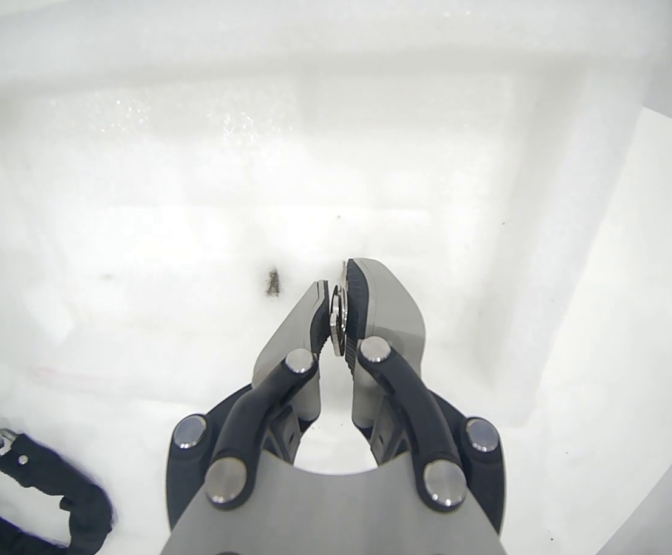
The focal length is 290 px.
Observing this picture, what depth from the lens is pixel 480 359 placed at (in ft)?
0.65

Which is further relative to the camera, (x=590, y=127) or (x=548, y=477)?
(x=548, y=477)

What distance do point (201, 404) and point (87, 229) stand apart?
0.14m

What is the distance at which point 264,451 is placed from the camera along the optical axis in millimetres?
63

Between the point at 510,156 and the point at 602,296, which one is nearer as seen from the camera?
the point at 510,156

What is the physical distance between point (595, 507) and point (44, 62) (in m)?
0.55

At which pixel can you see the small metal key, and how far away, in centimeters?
(337, 316), 11.4 centimeters

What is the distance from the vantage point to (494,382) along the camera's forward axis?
0.20m

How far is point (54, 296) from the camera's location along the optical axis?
0.600 feet

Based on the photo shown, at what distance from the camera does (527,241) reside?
0.17 meters

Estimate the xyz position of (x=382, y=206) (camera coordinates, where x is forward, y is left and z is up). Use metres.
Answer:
(0.154, -0.023, 0.037)

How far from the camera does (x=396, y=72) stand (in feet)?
0.45

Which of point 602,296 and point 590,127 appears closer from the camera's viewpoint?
point 590,127

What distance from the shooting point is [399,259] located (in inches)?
6.40

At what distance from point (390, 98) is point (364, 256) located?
0.08 meters

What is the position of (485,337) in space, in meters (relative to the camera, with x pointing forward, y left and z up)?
(0.192, -0.101, -0.041)

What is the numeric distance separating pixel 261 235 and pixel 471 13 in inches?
5.83

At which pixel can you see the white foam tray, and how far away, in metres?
(332, 34), 0.131 metres

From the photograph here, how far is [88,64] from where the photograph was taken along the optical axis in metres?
0.13
